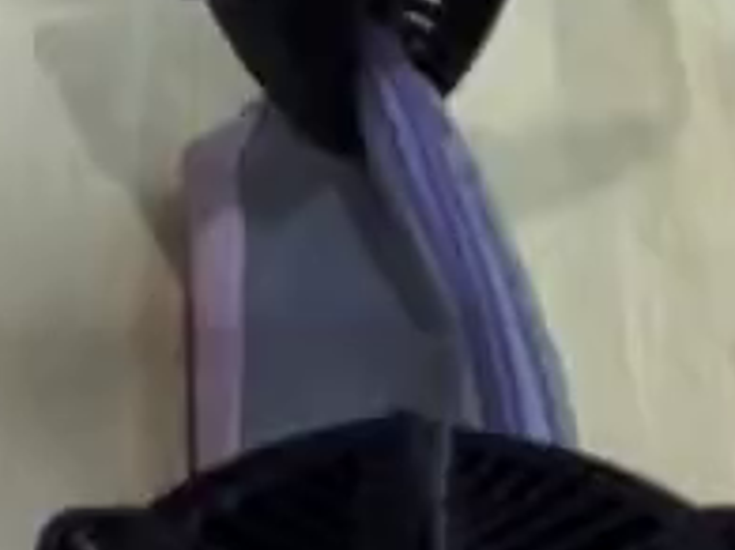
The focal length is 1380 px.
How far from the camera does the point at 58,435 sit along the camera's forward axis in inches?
14.21

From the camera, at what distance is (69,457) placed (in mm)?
359

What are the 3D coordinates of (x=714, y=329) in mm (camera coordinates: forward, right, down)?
(438, 111, 18)

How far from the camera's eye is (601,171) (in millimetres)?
456

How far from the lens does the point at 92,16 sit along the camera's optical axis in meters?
0.430

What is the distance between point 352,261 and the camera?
1.105 feet

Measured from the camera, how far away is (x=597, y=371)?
1.368 ft

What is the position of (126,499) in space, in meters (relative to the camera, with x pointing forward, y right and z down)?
(0.357, -0.062, 0.058)

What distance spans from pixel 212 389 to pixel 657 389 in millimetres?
143

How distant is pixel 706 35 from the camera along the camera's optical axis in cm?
50.2

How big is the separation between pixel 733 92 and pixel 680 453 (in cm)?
14.9

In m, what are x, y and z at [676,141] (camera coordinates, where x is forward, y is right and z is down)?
(0.473, 0.106, -0.046)

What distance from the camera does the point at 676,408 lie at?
1.373 feet

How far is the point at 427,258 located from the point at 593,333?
13.4cm

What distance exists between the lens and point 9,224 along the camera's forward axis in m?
0.387
